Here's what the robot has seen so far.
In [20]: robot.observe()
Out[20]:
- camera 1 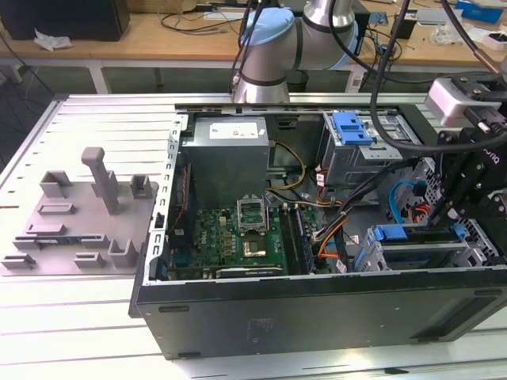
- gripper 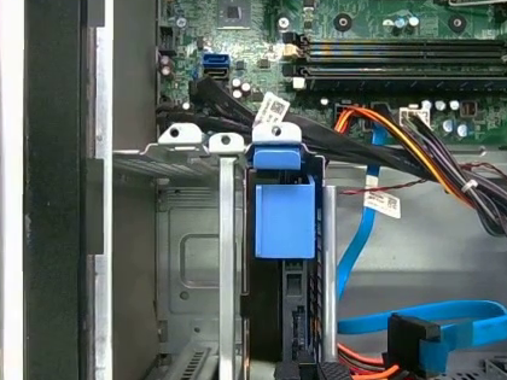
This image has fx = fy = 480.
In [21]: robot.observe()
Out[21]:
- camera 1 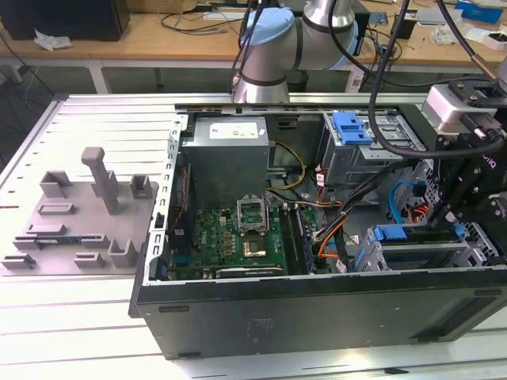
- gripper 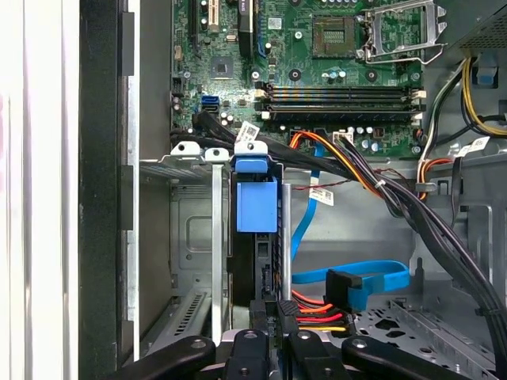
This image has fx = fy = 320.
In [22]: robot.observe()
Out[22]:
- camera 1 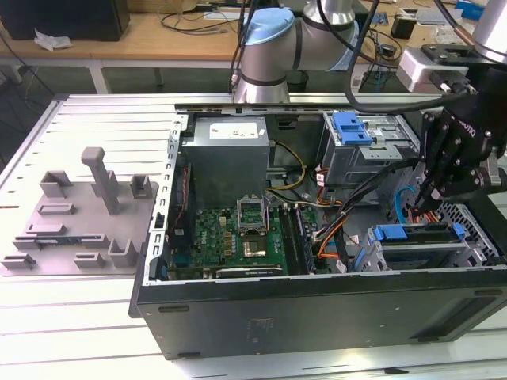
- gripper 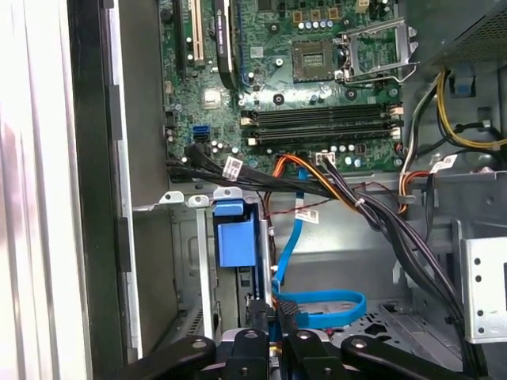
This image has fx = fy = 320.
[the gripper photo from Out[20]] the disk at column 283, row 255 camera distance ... 17.0 centimeters.
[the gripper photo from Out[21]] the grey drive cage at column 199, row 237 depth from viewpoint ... 31.9 centimeters.
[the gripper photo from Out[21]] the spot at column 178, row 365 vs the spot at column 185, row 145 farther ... The spot at column 185, row 145.
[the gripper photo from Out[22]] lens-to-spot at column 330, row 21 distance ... 31.9 centimeters.
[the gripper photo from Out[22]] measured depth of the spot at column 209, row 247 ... 19.8 centimeters.
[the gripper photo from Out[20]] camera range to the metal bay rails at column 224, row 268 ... 17.3 centimeters.
